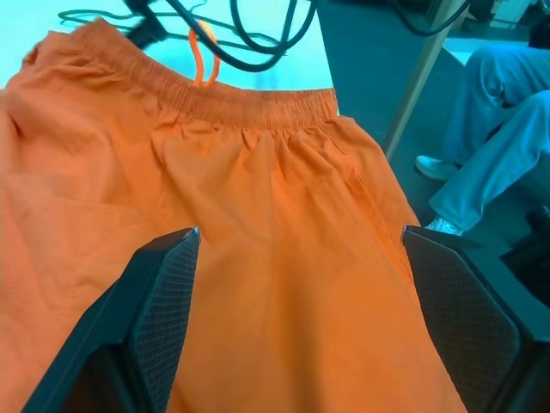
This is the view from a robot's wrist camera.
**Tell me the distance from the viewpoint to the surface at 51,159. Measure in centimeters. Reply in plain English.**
About 21.4 cm from the camera.

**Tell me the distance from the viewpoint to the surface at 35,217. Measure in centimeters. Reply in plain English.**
About 17.3 cm from the camera.

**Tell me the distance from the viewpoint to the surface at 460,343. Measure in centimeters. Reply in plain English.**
About 7.4 cm from the camera.

